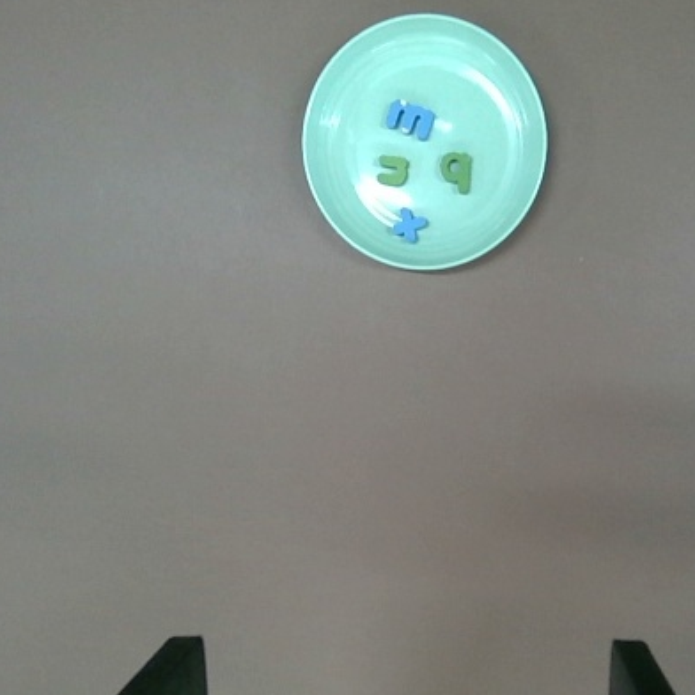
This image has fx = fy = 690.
Let's figure out how wide the green plate is. Use mm.
~201 mm
